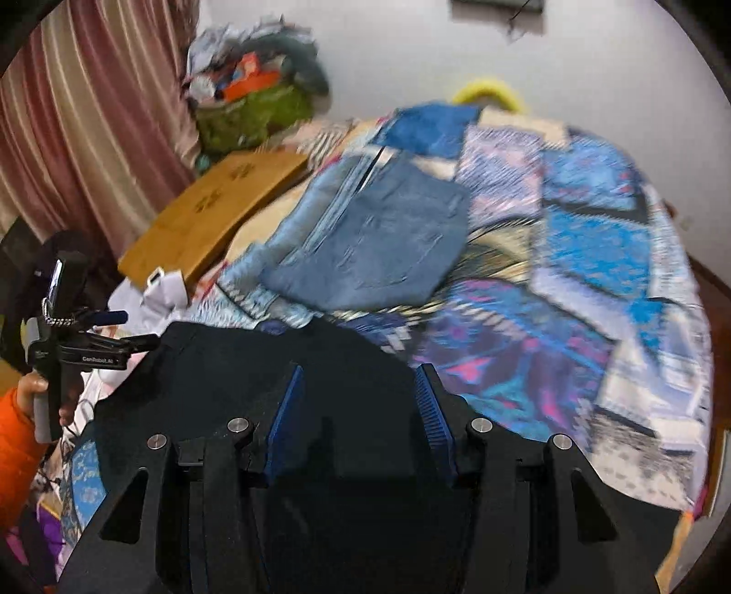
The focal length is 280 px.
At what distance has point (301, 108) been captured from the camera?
4.291 ft

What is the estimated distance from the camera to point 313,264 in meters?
0.39

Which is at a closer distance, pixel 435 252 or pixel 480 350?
pixel 480 350

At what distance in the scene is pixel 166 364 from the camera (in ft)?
0.87

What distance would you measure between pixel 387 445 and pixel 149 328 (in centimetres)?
46.7

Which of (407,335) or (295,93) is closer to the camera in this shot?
(407,335)

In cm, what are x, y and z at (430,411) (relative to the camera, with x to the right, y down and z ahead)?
(2.5, 3.8, 9.2)

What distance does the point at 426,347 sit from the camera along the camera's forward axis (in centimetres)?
22.4

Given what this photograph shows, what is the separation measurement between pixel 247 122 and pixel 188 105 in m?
0.55

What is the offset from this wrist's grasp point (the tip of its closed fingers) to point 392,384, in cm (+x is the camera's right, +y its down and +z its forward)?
(2.3, 1.8, 5.6)

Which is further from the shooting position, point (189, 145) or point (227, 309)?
point (189, 145)

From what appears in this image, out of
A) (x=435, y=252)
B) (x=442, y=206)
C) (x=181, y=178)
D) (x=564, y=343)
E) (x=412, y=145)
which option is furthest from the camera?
(x=181, y=178)

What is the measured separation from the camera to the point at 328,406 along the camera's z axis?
18.1 centimetres

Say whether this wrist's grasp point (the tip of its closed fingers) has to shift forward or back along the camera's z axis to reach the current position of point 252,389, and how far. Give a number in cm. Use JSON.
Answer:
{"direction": "forward", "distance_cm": 8.9}

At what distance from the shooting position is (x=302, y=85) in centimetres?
118.2

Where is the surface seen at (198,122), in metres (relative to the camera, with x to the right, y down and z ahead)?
(-0.956, -1.091, 1.245)

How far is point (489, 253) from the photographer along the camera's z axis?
288mm

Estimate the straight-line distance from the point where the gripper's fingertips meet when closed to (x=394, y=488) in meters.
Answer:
0.08

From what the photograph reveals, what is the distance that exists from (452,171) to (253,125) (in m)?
1.17

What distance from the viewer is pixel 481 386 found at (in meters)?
0.21

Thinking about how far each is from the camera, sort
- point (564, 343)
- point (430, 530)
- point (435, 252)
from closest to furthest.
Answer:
1. point (430, 530)
2. point (564, 343)
3. point (435, 252)

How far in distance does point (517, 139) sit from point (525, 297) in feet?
1.41

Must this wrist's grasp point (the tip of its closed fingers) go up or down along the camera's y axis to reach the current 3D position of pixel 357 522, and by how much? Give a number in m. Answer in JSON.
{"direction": "down", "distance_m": 0.089}

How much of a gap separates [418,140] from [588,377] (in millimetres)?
518

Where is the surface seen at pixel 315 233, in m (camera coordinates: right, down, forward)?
(-0.069, -0.115, 0.457)

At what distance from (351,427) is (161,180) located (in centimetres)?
165.8

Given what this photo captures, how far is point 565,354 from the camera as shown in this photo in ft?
0.68
